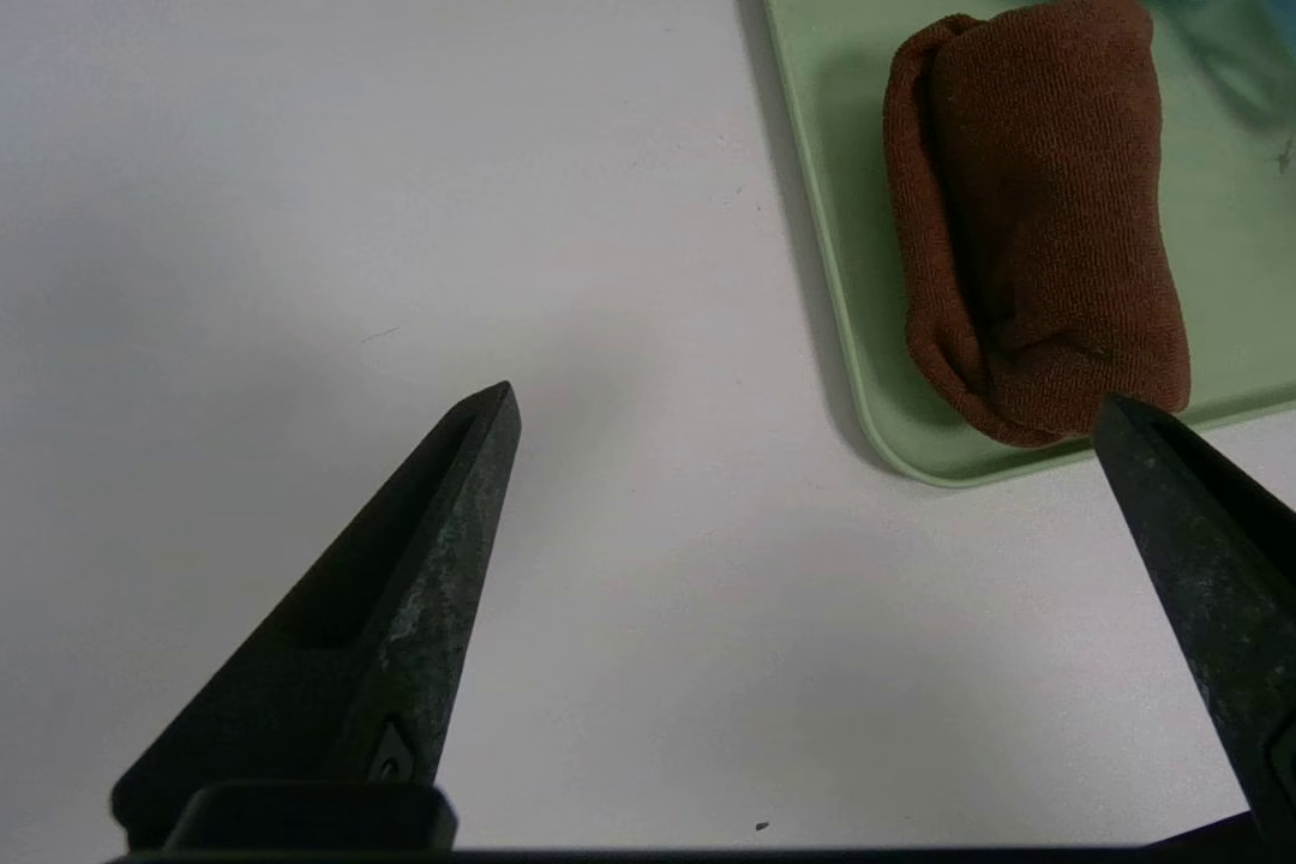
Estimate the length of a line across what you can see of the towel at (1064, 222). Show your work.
Real span: about 7.2 cm
Opposite edges: (899, 241), (1159, 212)
Span in pixels = sqrt((1159 - 899)^2 + (241 - 212)^2) = 262 px
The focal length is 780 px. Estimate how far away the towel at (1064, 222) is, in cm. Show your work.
Distance = focal length * real span / span in pixels = 780 * 7.2 / 262 = 21.4 cm
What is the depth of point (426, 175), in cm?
25.3
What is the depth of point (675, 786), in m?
0.255
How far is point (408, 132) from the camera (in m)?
0.253
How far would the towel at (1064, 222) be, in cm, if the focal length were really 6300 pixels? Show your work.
Distance = focal length * real span / span in pixels = 6300 * 7.2 / 262 = 173.1 cm
